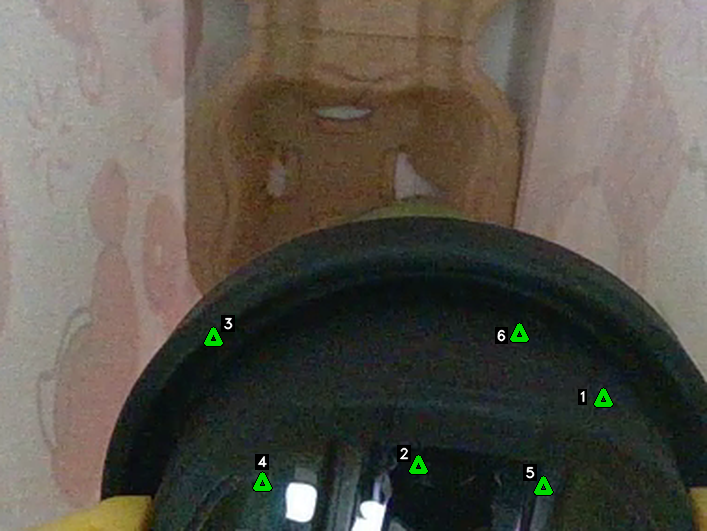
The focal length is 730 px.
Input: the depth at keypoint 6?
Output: 0.085 m.
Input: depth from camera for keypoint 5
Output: 0.078 m.
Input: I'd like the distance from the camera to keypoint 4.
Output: 0.081 m.
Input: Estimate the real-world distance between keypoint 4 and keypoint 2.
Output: 0.017 m.
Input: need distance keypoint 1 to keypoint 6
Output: 0.012 m.
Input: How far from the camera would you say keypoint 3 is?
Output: 0.091 m.
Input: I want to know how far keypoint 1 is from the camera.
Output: 0.081 m.
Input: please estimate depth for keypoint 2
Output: 0.078 m.
